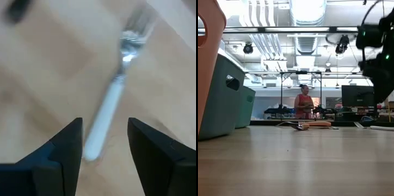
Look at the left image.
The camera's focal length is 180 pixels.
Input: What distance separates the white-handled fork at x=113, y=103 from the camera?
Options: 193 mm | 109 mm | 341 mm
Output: 193 mm
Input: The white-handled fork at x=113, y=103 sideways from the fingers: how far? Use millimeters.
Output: right: 12 mm
